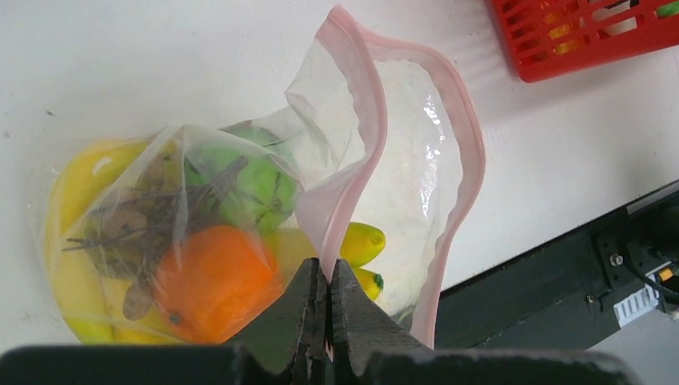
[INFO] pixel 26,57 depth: 36.0 centimetres.
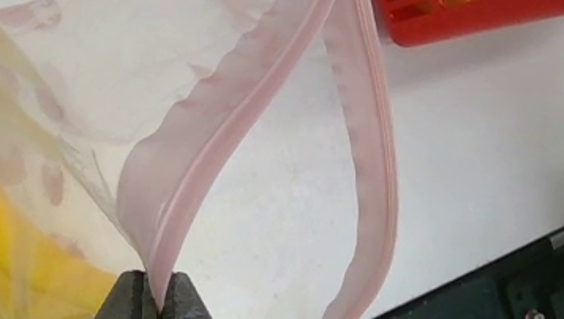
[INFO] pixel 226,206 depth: 42.7 centimetres.
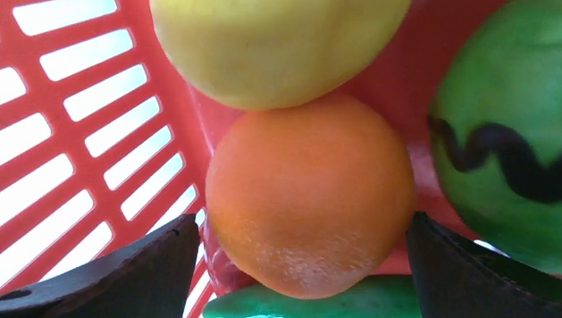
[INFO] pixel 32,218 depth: 12.3 centimetres.
